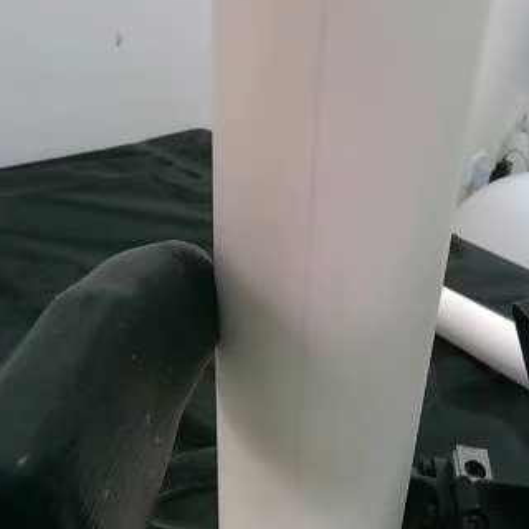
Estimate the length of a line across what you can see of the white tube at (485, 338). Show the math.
Real size ≈ 3.6 cm
Opposite edges: (475, 356), (498, 316)
Size in the image = √((498 - 475)² + (356 - 316)²) = 46 px
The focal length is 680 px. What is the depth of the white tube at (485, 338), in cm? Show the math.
Depth = focal length · real size / size in the image = 680 · 3.6 / 46 = 53.2 cm
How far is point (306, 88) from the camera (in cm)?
7.6
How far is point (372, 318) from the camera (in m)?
0.089
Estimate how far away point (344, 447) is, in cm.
9.7
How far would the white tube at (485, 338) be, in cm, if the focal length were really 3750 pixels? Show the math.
Depth = focal length · real size / size in the image = 3750 · 3.6 / 46 = 293.5 cm
